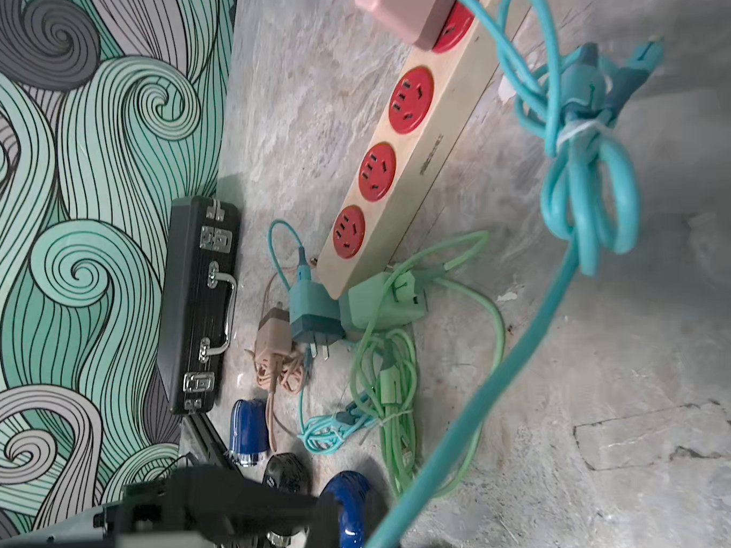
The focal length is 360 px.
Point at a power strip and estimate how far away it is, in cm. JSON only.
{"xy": [447, 75], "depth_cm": 20.6}
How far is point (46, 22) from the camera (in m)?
0.520
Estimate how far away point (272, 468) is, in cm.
34.5
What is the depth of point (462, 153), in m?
0.228
